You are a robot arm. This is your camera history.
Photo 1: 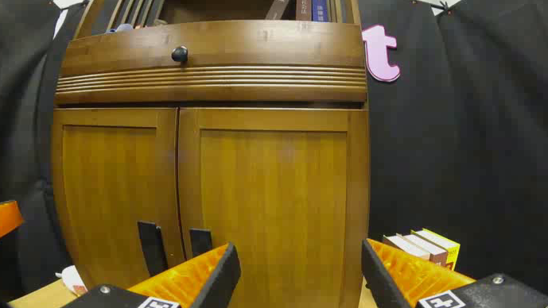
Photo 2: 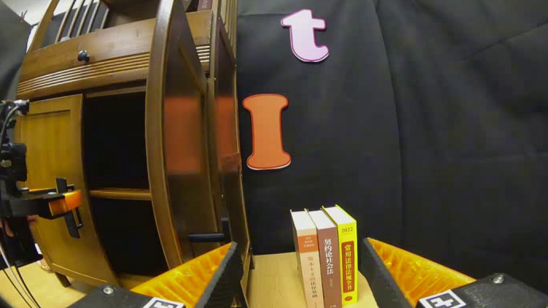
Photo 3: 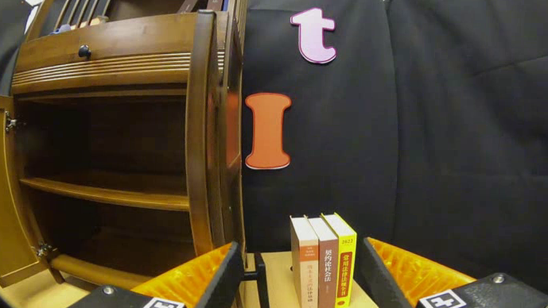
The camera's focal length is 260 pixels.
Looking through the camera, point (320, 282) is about 541 millimeters away.
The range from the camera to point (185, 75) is 408 millimeters.
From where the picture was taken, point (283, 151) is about 1009 millimeters away.
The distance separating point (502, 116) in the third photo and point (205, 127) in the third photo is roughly 860 millimeters.
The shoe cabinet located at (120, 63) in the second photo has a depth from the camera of 430 millimeters.
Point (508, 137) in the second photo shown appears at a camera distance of 516 millimeters.
